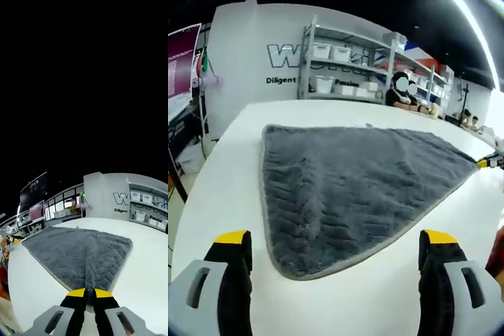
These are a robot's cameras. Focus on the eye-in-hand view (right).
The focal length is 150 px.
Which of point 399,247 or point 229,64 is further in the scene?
point 229,64

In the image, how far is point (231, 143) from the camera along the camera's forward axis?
0.995 feet

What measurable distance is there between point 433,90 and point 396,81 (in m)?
2.46

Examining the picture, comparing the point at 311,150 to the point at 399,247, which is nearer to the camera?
the point at 399,247

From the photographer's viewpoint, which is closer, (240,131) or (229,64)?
(240,131)

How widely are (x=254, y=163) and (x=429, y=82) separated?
413.0cm

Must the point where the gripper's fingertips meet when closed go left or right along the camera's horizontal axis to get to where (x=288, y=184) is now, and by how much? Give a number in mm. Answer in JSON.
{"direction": "left", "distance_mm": 61}

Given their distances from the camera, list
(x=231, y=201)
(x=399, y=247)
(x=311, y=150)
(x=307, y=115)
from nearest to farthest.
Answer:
(x=399, y=247) → (x=231, y=201) → (x=311, y=150) → (x=307, y=115)

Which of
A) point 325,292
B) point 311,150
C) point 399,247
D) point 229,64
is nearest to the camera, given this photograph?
point 325,292

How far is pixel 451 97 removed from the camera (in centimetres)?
358.5

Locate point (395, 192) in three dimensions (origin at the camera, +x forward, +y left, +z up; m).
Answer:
(0.215, -0.091, -0.037)

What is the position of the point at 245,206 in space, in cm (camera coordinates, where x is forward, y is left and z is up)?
(16.0, 11.6, -4.9)

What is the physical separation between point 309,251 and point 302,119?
1.542 feet

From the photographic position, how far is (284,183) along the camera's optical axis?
0.642 ft

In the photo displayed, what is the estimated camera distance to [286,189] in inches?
7.39

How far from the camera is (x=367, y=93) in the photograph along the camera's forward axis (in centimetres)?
236.5

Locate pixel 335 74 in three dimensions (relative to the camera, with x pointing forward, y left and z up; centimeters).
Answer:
(246.6, 0.2, 182.4)

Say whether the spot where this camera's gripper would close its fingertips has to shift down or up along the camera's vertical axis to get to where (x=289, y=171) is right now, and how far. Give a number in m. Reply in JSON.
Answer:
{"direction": "up", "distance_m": 0.044}

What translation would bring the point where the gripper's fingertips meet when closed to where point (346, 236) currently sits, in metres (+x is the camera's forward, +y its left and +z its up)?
(0.018, -0.015, -0.021)

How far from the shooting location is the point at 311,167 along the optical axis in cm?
23.7

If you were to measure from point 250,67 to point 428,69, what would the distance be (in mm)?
3870

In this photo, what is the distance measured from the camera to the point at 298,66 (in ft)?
6.92

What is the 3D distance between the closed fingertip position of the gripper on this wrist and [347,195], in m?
0.08

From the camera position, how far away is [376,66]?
264.9 centimetres

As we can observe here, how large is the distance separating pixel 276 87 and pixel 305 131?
8.002ft

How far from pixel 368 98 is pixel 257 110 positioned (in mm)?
2160

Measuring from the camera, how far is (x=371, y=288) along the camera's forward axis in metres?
0.10
